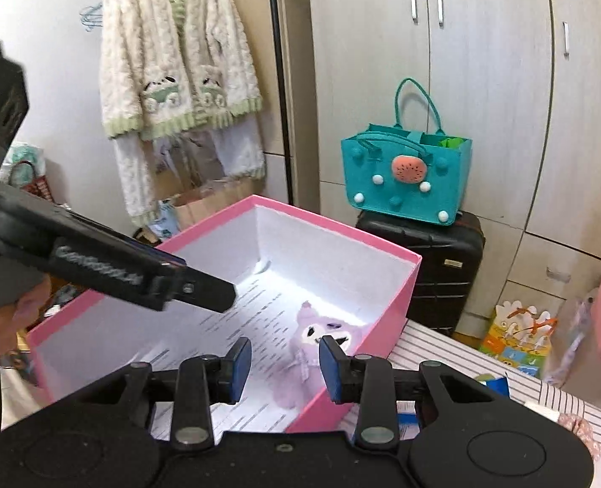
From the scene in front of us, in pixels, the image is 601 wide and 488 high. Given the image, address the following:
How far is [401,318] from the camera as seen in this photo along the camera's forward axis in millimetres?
285

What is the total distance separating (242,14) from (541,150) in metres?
1.09

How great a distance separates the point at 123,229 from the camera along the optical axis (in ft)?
4.97

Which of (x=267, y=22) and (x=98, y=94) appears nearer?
(x=267, y=22)

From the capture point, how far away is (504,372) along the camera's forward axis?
10.71 inches

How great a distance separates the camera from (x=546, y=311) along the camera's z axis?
837 mm

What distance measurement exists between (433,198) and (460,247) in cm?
14.1

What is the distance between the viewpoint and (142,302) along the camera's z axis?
0.11m

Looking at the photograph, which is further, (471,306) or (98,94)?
(98,94)

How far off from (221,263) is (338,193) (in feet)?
2.55

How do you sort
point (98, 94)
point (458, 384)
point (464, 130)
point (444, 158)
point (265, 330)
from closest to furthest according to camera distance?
1. point (458, 384)
2. point (265, 330)
3. point (444, 158)
4. point (464, 130)
5. point (98, 94)

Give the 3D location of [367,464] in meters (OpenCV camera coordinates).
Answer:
(0.013, 0.040, 0.046)

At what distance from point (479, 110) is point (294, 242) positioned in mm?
715

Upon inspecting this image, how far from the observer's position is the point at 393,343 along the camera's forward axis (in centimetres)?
29.7

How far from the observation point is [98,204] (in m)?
1.35

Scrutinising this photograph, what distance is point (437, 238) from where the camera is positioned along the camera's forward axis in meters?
0.74

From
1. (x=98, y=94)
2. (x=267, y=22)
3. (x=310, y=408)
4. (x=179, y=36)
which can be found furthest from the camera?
(x=98, y=94)

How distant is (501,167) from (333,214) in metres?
0.61

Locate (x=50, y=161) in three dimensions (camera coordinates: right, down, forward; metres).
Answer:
(-1.126, -0.418, 1.068)

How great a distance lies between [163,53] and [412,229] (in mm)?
900

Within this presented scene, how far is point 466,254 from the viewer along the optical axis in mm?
721

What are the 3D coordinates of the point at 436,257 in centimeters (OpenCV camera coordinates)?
(35.0, 2.9, 75.6)

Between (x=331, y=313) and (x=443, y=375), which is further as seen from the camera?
(x=331, y=313)
